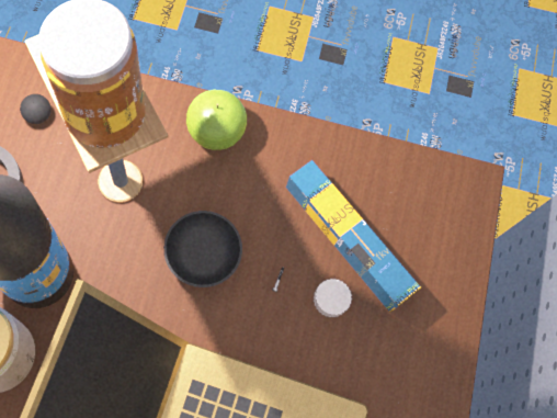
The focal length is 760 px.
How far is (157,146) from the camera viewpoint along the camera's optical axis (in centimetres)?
99.3

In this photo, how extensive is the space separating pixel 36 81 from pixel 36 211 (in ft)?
1.160

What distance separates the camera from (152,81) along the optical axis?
1021 mm

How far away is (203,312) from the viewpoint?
0.934 meters

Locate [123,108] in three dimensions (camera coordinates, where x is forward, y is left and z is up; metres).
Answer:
(0.632, 0.131, 0.085)

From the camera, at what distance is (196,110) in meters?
0.945

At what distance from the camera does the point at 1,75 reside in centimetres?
100.2

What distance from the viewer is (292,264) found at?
37.94 inches

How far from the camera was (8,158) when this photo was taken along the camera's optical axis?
94.2 centimetres

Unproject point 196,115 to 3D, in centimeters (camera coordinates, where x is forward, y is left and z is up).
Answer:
(94.4, 10.2, 11.7)

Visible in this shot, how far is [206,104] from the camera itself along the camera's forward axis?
37.10 inches
